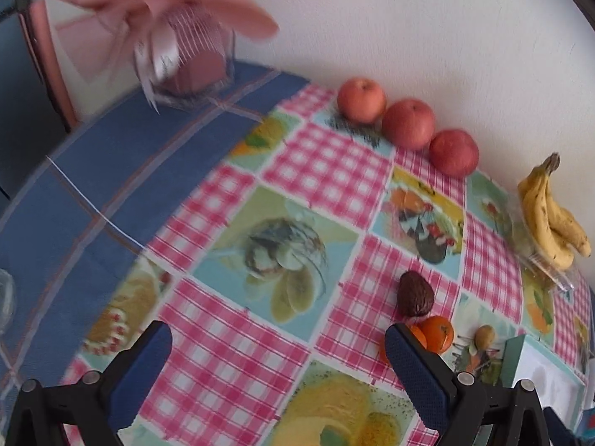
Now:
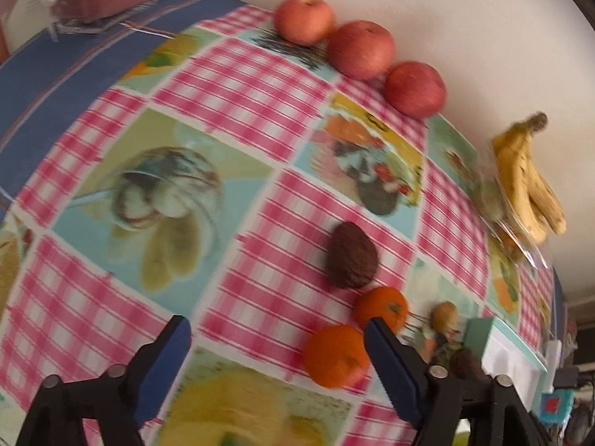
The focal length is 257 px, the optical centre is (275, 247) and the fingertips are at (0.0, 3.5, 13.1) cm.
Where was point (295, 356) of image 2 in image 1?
[378, 366]
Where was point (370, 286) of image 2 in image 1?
[427, 315]
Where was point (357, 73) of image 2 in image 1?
[408, 146]
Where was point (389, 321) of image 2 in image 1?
[439, 340]
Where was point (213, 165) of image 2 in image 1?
[317, 233]
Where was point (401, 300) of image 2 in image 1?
[449, 325]
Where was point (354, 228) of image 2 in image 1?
[415, 274]
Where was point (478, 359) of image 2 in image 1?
[513, 369]
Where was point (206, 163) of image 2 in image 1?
[312, 231]
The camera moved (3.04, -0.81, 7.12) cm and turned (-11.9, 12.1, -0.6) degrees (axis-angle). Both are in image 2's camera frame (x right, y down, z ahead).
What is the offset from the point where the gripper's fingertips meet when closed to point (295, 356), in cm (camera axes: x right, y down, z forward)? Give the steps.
In image 1: (378, 366)
Lens distortion: too large to triangulate
Estimated depth ≈ 14.6 cm
Right of the camera ≈ 1.2 cm
Down from the camera ≈ 6.6 cm
Offset = (right, down, depth) - fingertips = (1.2, 6.6, 14.6) - (0.0, 3.5, 13.1) = (1.2, 3.1, 1.5) cm
Would closing now pinch that exact spot? no
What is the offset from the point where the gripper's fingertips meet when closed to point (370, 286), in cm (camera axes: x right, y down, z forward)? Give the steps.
In image 1: (427, 315)
Lens distortion: too large to triangulate
Estimated depth ≈ 17.2 cm
Right of the camera ≈ 6.7 cm
Down from the camera ≈ 2.7 cm
Offset = (right, down, depth) - fingertips = (6.7, 2.7, 17.2) - (0.0, 3.5, 13.1) = (6.7, -0.8, 4.1) cm
Would closing now pinch that exact spot? no
